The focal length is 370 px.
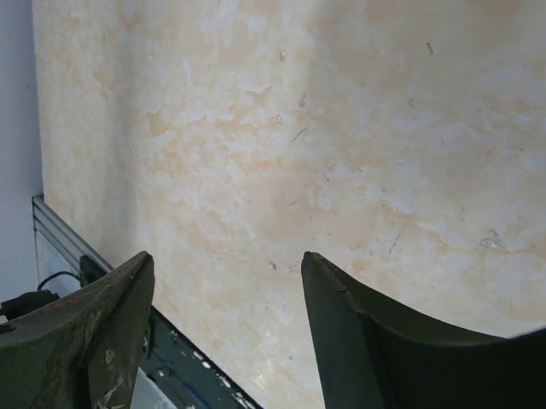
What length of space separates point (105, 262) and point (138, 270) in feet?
1.584

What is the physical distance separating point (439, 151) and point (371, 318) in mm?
179

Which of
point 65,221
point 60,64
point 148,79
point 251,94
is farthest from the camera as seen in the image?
point 65,221

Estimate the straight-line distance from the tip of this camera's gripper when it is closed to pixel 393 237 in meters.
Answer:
0.152

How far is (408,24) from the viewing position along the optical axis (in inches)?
8.96

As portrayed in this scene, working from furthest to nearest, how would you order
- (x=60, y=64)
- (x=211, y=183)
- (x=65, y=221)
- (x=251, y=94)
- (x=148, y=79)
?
(x=65, y=221)
(x=60, y=64)
(x=148, y=79)
(x=211, y=183)
(x=251, y=94)

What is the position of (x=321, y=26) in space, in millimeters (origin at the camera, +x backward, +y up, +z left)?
(-260, 124, -33)

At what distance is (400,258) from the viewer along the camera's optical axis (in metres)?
0.262

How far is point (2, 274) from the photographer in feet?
2.264

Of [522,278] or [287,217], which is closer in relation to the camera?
[522,278]

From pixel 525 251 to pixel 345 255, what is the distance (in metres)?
0.111

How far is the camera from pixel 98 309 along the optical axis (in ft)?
0.278

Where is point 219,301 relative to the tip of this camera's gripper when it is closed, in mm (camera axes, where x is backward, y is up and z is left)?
(-245, -83, 41)

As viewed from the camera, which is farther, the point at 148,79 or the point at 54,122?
the point at 54,122

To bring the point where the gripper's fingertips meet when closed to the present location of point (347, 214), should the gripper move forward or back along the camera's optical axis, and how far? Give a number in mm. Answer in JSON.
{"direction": "forward", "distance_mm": 131}

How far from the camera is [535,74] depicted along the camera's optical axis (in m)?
0.198

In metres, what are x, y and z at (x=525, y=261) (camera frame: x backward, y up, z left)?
(-0.218, -0.032, -0.141)

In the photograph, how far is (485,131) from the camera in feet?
0.709

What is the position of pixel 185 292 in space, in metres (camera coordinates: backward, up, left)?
(-0.429, -0.105, 0.104)

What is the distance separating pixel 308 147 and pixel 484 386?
246 mm

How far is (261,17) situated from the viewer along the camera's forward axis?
0.287 metres

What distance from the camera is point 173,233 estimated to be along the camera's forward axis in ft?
1.371

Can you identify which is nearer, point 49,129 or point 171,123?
point 171,123

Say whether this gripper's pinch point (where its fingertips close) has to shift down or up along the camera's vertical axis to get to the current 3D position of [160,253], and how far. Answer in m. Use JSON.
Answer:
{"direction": "down", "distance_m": 0.039}

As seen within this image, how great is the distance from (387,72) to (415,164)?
0.062 metres

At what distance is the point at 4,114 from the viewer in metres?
0.585

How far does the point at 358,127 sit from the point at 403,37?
0.060 metres
